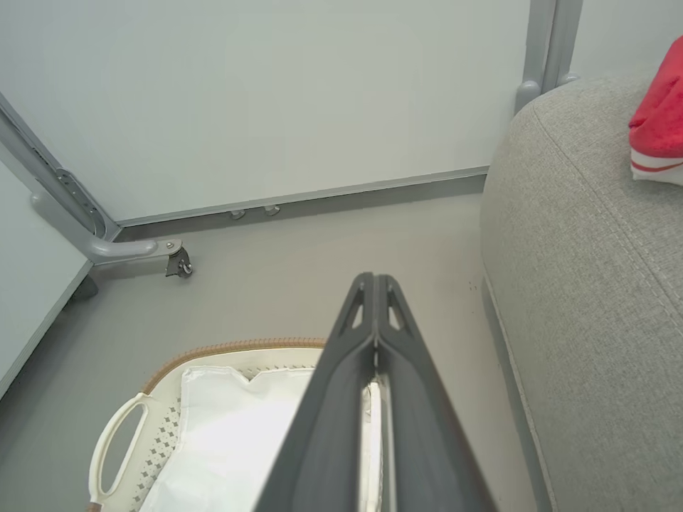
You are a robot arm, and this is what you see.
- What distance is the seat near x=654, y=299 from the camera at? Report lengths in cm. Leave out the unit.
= 18.0
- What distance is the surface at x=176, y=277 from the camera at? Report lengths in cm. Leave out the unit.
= 79.4
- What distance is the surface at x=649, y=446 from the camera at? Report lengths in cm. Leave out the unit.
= 16.4
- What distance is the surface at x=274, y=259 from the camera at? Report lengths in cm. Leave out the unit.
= 75.6
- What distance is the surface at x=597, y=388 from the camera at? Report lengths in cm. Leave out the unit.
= 20.0
